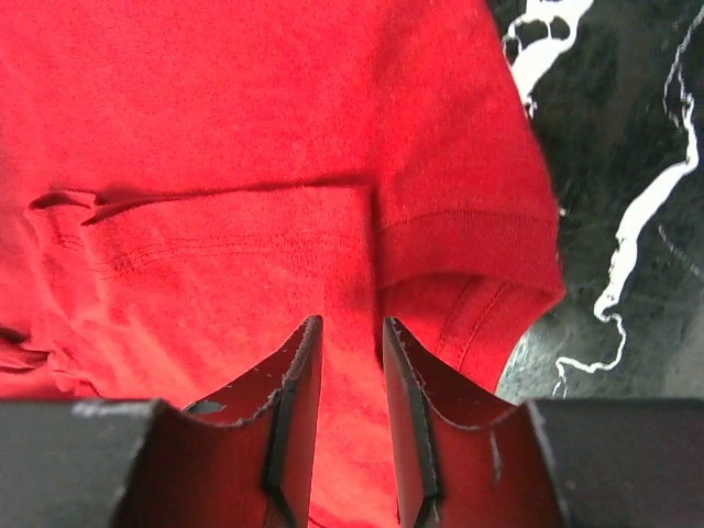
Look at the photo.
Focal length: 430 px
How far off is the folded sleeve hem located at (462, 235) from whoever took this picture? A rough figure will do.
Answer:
About 5 inches.
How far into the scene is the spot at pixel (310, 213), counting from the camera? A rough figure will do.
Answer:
About 6 inches.
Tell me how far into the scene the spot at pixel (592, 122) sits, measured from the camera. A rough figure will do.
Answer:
About 4 inches.
